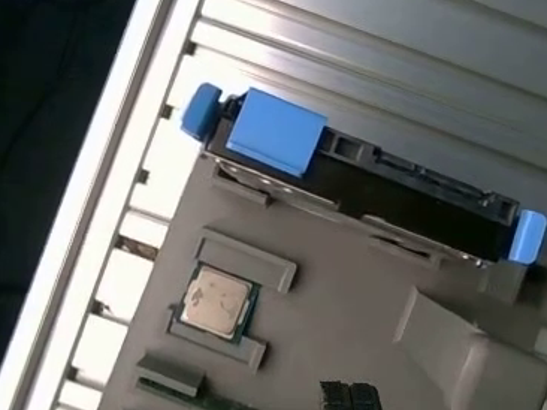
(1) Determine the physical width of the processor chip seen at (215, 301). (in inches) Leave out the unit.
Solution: 1.3
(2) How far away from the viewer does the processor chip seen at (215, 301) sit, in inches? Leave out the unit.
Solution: 12.7
